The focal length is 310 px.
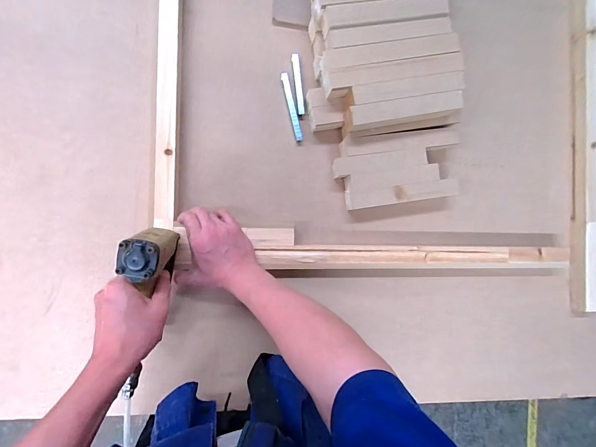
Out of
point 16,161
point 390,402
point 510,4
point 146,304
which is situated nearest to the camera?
point 390,402

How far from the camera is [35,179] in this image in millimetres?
489

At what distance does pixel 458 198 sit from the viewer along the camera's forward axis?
0.595 meters

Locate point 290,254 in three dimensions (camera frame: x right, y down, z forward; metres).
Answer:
(-0.013, 0.053, 0.520)

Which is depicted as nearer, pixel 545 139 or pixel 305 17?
pixel 305 17

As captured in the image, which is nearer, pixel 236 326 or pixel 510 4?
pixel 236 326

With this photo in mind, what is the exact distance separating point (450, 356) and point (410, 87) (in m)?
0.495

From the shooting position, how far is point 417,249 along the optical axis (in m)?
0.548

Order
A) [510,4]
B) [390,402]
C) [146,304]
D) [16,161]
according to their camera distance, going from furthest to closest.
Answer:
1. [510,4]
2. [16,161]
3. [146,304]
4. [390,402]

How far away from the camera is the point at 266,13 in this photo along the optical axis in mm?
545

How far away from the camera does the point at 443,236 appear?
58.7 cm

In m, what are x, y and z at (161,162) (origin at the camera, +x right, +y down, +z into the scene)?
(-0.219, -0.098, 0.491)

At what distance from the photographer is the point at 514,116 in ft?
1.975

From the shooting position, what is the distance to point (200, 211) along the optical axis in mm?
479

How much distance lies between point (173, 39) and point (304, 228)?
379 millimetres

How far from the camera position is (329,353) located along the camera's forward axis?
28.8 cm

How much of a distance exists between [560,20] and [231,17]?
0.669m

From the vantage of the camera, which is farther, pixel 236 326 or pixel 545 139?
pixel 545 139

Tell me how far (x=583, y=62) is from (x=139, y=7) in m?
0.841

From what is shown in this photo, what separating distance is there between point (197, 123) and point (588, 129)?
748 mm

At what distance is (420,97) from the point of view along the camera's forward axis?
1.642 ft

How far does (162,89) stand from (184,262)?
0.923 ft

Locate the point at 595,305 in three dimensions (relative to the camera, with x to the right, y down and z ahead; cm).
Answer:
(57.4, 15.9, 59.1)
